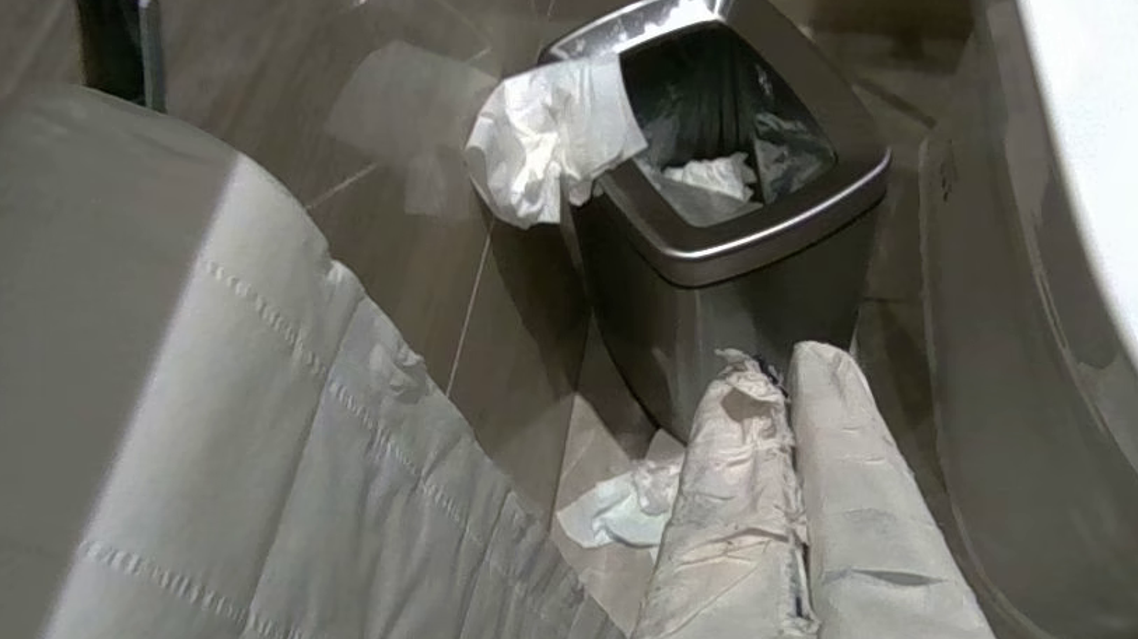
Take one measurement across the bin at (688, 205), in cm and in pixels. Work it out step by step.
Actual size: about 21.9 cm
Edge pixels: (579, 260), (868, 116)
Size in the image = sqrt((868 - 579)^2 + (260 - 116)^2) = 323 px
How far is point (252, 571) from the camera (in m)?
0.174
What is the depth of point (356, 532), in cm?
21.3
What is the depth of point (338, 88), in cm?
37.9
